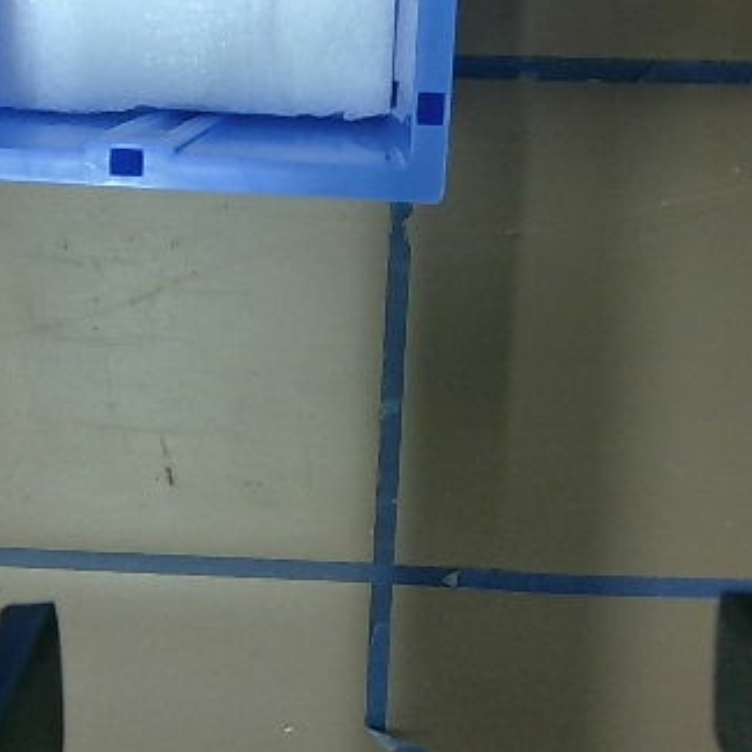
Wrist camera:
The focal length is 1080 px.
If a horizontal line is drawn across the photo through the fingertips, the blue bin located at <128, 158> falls above it.
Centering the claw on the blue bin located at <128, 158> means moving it 0.066 m left and 0.063 m up.
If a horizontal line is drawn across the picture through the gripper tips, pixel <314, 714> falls below it.
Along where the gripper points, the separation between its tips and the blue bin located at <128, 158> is 0.184 m.
